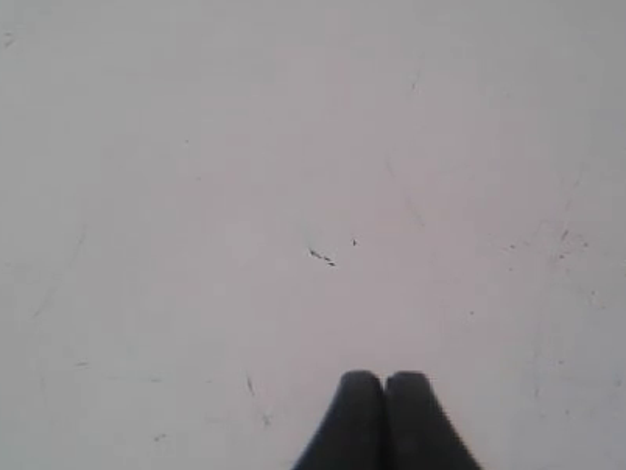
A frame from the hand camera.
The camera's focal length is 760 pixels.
less depth (pixel (397, 366) vs pixel (281, 209)) ... pixel (397, 366)
nearer item, pixel (376, 271) vs pixel (207, 459) ... pixel (207, 459)
pixel (97, 271) z-depth (inches) ... 12
depth reading for pixel (151, 240) (inches) ... 12
lens-to-pixel (503, 321) distance (inches) ... 11
spatial distance pixel (281, 209) to pixel (207, 459) (inches) ... 5
pixel (151, 240) ↔ pixel (376, 271) distance (inches) ... 4
